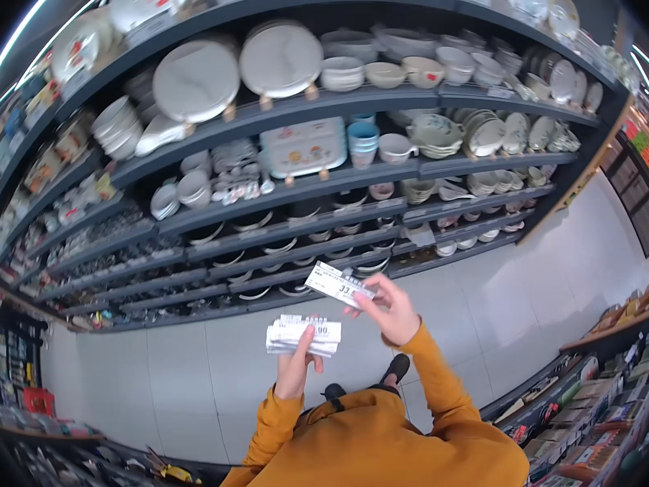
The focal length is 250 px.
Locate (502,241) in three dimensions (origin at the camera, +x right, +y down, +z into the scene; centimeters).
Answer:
(134.3, -2.4, 152.4)

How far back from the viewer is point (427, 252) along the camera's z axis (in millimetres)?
1512

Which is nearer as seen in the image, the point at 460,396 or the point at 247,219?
the point at 460,396

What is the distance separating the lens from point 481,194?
1.02 m

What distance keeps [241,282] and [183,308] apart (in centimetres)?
54.9

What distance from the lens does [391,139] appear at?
0.73m

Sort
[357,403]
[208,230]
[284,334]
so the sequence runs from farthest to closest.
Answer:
[208,230] > [357,403] > [284,334]

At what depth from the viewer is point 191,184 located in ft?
2.21

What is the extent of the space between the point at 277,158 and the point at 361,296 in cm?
53.0

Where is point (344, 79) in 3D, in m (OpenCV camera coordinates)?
(0.044, -0.379, 0.482)

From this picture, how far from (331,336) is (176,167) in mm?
768

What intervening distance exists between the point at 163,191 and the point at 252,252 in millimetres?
462

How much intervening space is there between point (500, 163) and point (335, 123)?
27.59 inches

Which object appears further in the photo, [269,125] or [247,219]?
[247,219]

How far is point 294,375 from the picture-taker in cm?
34.0

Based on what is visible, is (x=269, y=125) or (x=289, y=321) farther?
(x=269, y=125)

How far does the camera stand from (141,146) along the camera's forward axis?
1.494ft

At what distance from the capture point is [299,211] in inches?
36.03

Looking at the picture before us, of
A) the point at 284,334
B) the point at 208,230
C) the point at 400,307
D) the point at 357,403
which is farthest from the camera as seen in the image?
the point at 208,230

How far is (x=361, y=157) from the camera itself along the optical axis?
68.5cm

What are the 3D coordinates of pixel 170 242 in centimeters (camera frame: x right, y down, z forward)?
(-60.3, -0.6, 84.4)

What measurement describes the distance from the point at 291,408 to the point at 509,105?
3.837 ft

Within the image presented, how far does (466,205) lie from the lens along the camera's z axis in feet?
3.40
